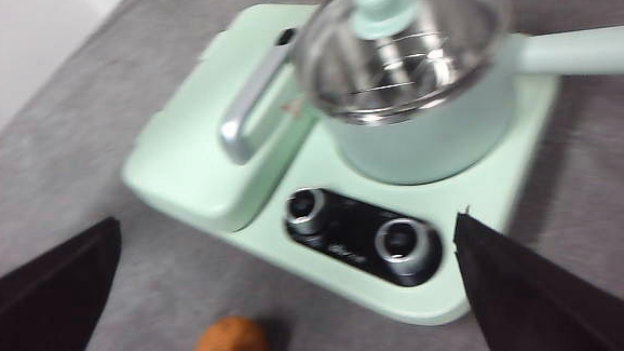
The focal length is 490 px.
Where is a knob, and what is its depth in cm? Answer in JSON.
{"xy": [306, 207], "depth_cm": 38.2}
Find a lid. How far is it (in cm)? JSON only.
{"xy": [409, 35], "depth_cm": 34.6}
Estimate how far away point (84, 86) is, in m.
0.826
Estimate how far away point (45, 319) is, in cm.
9.1
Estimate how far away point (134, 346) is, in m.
0.461
